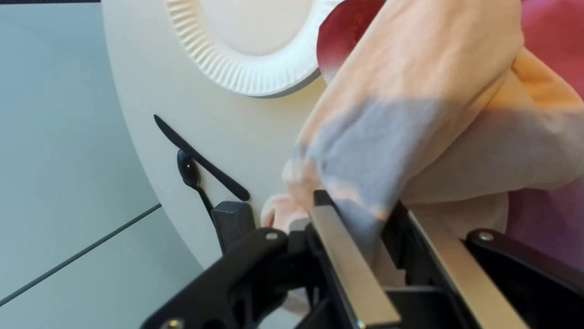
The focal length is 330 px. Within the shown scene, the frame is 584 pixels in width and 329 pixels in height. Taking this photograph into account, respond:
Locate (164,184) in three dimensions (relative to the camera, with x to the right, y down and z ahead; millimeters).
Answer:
(-212, 31, 553)

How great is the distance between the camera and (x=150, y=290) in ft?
2.492

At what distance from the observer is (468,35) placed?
117mm

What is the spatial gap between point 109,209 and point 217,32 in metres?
0.631

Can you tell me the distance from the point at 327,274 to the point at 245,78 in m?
0.322

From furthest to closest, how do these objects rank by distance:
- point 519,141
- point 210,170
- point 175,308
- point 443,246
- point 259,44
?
point 210,170
point 259,44
point 519,141
point 443,246
point 175,308

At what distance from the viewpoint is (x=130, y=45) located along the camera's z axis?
1.540ft

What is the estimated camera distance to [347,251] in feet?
0.333

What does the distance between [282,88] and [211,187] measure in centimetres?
21.6

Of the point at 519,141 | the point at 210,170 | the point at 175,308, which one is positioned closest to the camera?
the point at 175,308

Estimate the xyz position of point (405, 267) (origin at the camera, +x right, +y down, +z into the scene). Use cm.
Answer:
(4.6, 4.2, 13.8)

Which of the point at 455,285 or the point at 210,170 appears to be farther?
the point at 210,170

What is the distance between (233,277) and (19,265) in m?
0.810

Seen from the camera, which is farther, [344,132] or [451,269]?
[344,132]

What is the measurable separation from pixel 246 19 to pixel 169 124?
20.8cm

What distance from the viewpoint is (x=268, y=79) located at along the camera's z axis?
0.365m

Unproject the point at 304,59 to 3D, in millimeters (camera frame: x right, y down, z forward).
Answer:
(11, -107, 337)

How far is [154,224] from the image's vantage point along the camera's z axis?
0.863 meters

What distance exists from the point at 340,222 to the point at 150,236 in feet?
2.706

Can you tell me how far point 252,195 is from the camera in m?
0.465

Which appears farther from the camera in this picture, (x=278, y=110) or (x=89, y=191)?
(x=89, y=191)

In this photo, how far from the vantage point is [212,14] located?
383 mm

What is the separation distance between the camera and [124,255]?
0.787 meters
